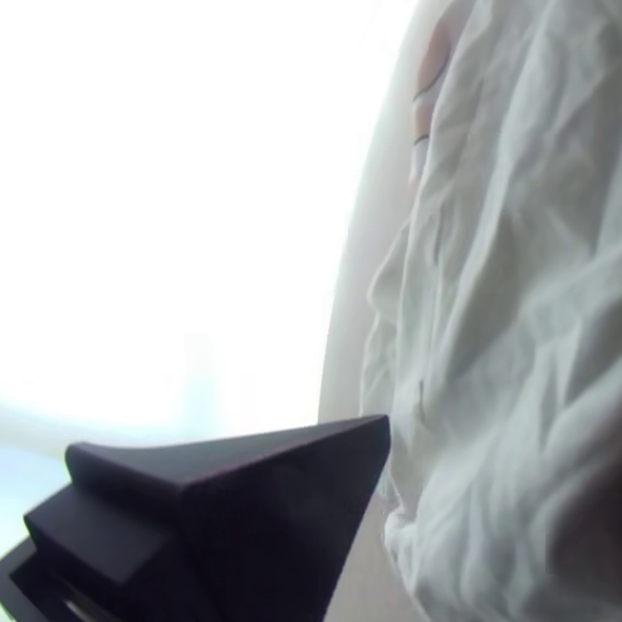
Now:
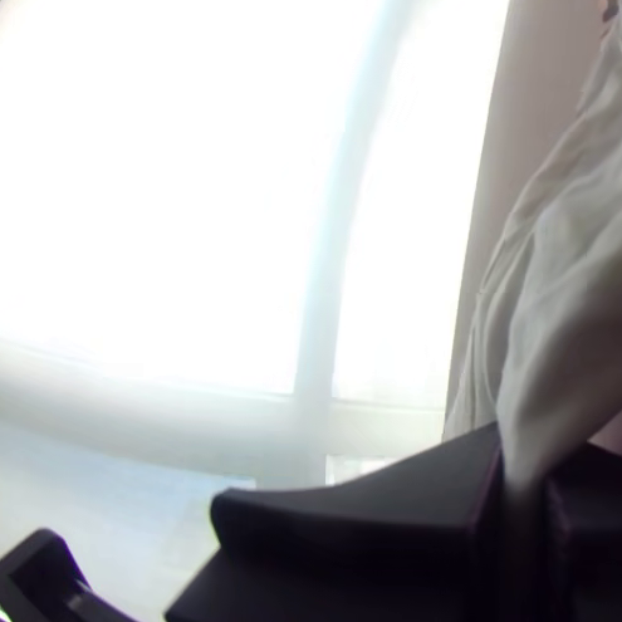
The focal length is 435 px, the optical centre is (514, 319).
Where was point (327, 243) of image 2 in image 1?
[199, 232]
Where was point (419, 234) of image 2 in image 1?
[292, 225]
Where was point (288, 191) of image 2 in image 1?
[165, 177]
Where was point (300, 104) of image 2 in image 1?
[187, 83]
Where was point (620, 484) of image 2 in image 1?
on the gripper
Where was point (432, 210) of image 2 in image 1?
[309, 200]
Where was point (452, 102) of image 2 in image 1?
[343, 84]
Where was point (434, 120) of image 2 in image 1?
[320, 102]
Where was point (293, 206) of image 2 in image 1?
[168, 193]
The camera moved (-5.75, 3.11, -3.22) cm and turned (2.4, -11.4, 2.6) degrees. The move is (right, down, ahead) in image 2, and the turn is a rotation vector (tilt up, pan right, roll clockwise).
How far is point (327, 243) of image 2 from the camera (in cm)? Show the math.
Same point in image 1: (199, 232)
Lens distortion: too large to triangulate
Depth by eye ≈ 55.7 cm
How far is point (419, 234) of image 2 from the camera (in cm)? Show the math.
Same point in image 1: (292, 225)
Lens distortion: too large to triangulate
Depth by eye ≈ 61.2 cm
